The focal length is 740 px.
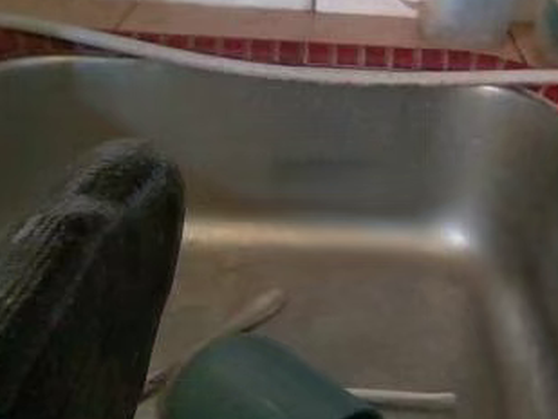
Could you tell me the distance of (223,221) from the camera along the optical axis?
541 millimetres

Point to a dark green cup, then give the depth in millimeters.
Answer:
(268,416), 350 millimeters

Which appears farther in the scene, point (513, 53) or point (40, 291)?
point (513, 53)

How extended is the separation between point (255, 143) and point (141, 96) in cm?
8.2

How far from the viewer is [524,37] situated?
0.472 metres

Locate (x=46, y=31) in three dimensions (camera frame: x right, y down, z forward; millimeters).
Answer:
(-150, -116, 480)

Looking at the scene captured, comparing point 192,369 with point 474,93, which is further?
point 474,93

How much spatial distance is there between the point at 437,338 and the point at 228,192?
178 mm

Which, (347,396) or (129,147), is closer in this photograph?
(129,147)

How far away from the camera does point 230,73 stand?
46.8 centimetres

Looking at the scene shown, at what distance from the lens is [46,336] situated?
6.8 cm

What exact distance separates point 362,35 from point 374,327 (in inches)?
7.92

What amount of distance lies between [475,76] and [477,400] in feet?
0.651

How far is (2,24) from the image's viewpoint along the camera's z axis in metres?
0.482

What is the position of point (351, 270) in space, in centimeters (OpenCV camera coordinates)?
(5.3, 4.2, 52.8)

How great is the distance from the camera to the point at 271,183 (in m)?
0.525

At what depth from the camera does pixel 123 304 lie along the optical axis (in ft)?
0.279

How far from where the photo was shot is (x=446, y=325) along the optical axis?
48.5 centimetres
